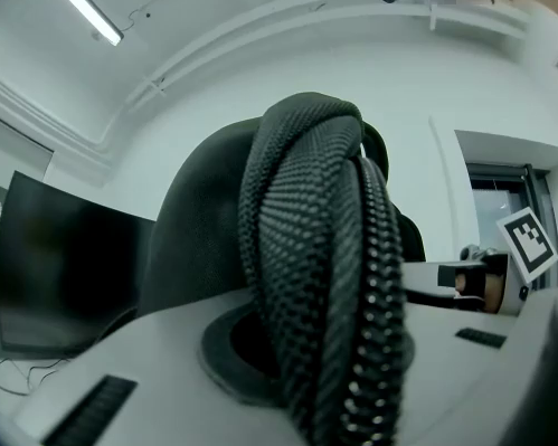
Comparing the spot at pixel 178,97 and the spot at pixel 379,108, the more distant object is the spot at pixel 178,97.
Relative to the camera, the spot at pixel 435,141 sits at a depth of 515 mm.
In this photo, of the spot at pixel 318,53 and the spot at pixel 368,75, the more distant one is the spot at pixel 318,53.
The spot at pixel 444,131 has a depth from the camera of 496 mm.
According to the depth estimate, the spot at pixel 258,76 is 1117 mm from the camera.
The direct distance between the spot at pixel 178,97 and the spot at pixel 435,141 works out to 2681 mm.
